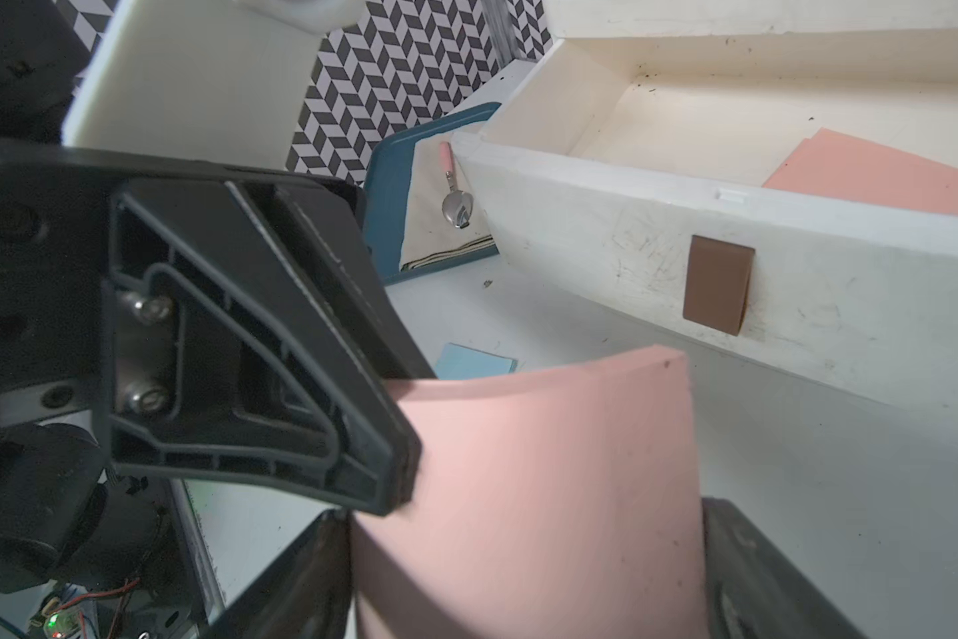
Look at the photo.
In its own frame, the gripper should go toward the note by 1 centimeter to the right and 3 centimeters up.
